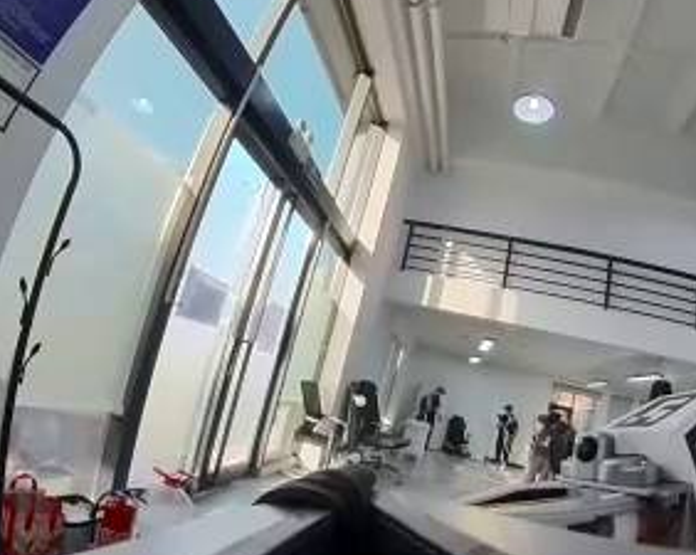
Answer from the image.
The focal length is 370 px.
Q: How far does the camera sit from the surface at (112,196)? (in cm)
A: 155.4 centimetres
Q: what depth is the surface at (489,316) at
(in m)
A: 5.067 metres
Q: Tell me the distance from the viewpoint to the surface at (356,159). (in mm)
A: 4526 millimetres
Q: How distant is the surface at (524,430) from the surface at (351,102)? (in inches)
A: 214.5 inches
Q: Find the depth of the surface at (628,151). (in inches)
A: 206.7 inches
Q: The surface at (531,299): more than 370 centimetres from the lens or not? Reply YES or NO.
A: YES
